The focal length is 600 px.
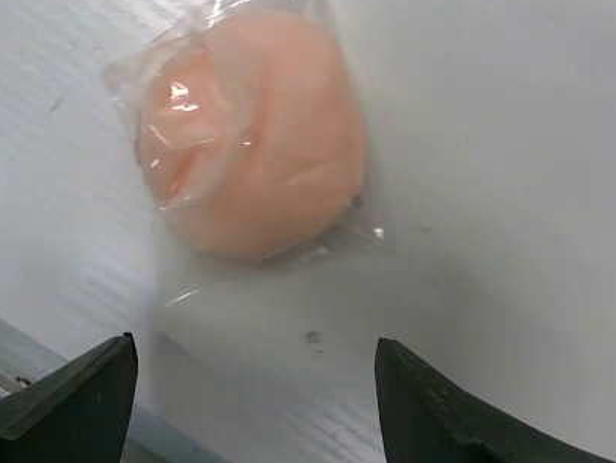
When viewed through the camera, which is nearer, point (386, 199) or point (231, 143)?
point (231, 143)

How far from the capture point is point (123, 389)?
137mm

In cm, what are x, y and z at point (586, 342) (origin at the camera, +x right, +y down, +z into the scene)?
(7.7, 3.1, 16.7)

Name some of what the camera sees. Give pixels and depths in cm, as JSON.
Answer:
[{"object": "peach puff", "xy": [254, 146], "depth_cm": 13.8}]

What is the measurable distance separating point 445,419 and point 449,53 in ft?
0.318

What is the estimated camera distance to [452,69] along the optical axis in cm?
15.5

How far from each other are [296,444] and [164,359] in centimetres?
4.6

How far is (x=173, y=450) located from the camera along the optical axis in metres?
0.173

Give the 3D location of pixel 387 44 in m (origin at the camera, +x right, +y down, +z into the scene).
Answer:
(0.020, -0.046, 0.153)

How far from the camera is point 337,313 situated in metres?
0.164

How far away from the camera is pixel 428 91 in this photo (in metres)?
0.156

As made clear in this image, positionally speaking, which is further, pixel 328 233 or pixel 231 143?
pixel 328 233

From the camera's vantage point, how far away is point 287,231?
14.5 cm

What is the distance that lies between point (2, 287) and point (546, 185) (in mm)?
150

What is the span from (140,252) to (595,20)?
130 mm

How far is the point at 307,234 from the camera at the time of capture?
147mm

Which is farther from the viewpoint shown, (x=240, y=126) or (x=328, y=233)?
(x=328, y=233)

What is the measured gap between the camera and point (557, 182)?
16.0 cm
